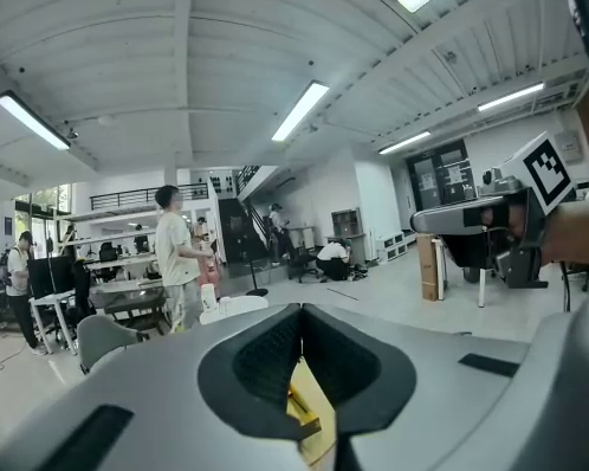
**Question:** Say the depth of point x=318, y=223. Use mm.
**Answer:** 5309 millimetres

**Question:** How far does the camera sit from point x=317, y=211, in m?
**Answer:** 5.269 metres

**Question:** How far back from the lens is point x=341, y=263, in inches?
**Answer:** 132.4 inches

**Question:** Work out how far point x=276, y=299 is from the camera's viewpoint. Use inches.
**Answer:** 118.9 inches

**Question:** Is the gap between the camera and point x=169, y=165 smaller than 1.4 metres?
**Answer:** no

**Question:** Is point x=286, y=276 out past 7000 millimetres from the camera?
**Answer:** no

